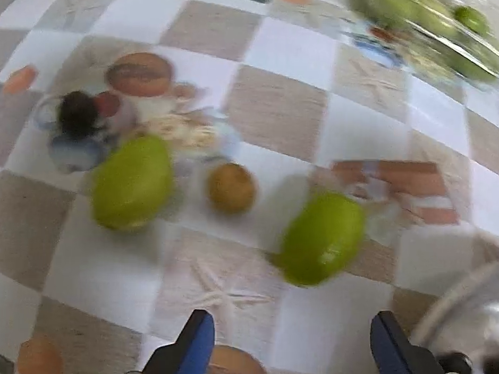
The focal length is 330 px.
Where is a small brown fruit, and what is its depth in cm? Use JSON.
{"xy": [231, 188], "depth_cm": 16.1}
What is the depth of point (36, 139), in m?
0.16
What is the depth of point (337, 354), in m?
0.17
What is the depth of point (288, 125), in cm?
20.1
